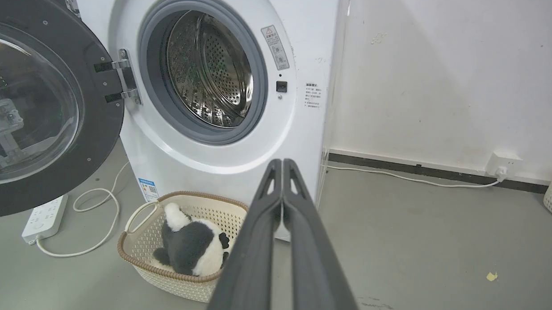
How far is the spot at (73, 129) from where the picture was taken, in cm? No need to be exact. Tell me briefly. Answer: The spot at (73, 129) lies at roughly 43 cm from the camera.
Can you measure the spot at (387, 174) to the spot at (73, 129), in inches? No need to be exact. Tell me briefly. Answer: Straight-line distance, the spot at (387, 174) to the spot at (73, 129): 42 in.
